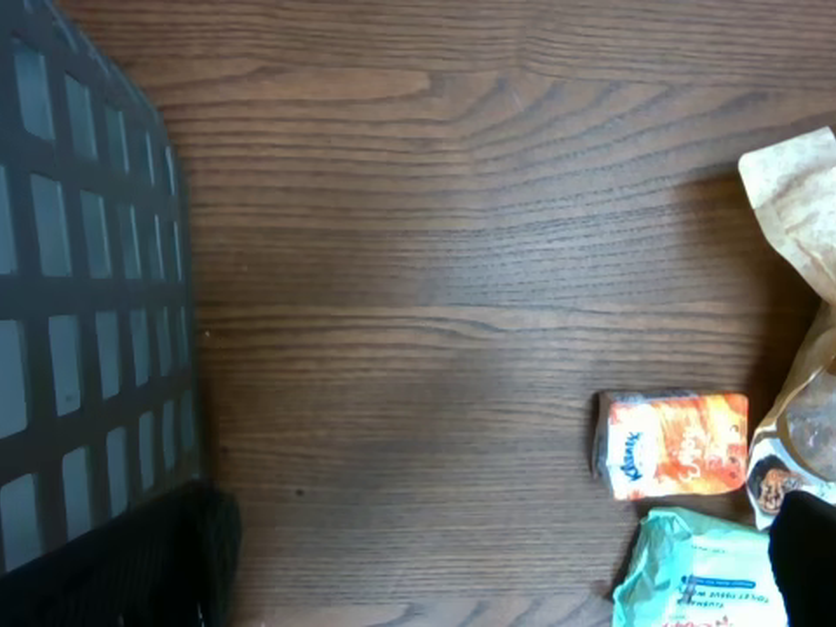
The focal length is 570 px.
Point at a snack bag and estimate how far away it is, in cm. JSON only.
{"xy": [669, 434], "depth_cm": 29.0}
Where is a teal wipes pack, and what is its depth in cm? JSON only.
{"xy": [697, 584], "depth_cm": 29.4}
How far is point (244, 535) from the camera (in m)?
0.30
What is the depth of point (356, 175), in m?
0.29
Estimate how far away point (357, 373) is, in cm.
29.9
